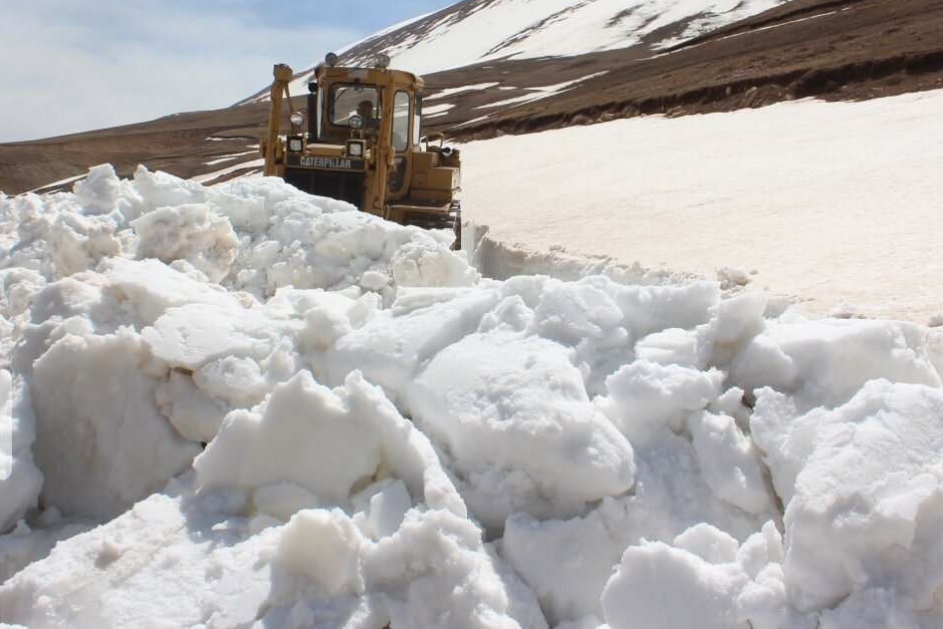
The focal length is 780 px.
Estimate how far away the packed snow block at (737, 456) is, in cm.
259.0
